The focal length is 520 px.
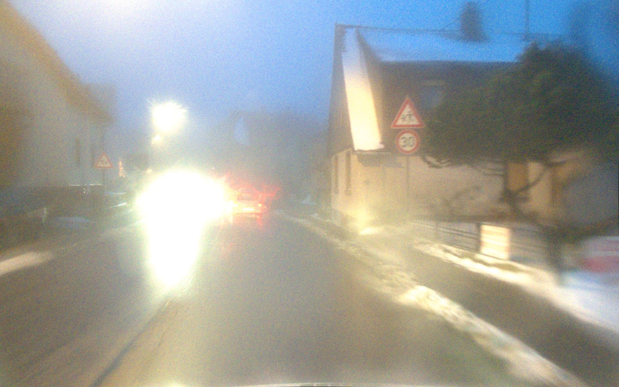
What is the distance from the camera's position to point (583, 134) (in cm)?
939

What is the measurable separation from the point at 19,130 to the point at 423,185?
17032 mm

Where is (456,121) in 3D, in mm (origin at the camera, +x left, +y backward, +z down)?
(-3263, -12005, -1506)

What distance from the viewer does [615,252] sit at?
7.36 metres

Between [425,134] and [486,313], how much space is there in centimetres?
741

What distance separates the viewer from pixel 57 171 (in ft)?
73.9

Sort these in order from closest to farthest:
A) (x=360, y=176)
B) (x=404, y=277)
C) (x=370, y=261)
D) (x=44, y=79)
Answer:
(x=404, y=277), (x=370, y=261), (x=360, y=176), (x=44, y=79)

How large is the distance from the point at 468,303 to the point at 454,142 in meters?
5.54

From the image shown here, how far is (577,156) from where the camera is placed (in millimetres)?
10332

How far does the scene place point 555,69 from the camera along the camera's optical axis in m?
9.95

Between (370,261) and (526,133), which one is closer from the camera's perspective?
(526,133)

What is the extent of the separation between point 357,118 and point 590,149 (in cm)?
851

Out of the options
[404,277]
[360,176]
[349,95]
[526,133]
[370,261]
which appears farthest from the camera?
[349,95]

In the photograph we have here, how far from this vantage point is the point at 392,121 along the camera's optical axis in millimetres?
13188

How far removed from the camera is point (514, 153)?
1007 centimetres

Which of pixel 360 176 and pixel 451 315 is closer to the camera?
pixel 451 315

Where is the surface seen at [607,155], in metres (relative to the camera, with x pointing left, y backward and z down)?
(-4.80, -8.54, -0.54)

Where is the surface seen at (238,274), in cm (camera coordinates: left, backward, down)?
(139, -948, 146)

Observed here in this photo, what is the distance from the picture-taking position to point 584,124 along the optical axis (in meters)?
9.26

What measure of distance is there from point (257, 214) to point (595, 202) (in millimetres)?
16557

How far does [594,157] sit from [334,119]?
1398 cm

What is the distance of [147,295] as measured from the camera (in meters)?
7.62

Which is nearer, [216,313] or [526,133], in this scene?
[216,313]
